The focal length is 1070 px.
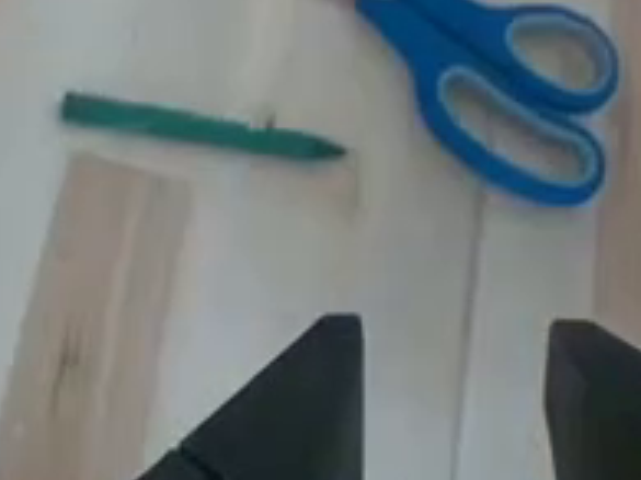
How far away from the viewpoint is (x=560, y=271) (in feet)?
1.177

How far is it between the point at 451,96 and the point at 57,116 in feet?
0.429

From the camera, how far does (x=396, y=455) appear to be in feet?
1.056

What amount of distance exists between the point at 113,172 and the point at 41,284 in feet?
0.127

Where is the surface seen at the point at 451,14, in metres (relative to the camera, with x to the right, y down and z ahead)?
(0.045, -0.077, 0.359)

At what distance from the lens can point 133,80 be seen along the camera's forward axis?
1.056 ft

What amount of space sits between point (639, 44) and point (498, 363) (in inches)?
5.58

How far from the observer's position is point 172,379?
0.304 meters

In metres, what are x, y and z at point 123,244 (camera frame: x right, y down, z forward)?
(-0.056, 0.001, 0.309)

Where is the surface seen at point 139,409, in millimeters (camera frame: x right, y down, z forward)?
(-49, 46, 299)

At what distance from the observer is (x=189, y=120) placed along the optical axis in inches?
12.64

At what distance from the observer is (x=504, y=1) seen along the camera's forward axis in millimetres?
380

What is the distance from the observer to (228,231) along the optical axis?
32.1 centimetres

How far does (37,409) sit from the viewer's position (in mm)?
289

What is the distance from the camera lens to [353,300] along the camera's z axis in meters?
0.330

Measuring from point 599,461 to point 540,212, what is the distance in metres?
0.280

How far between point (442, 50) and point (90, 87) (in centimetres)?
11.6

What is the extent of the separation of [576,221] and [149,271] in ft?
0.490
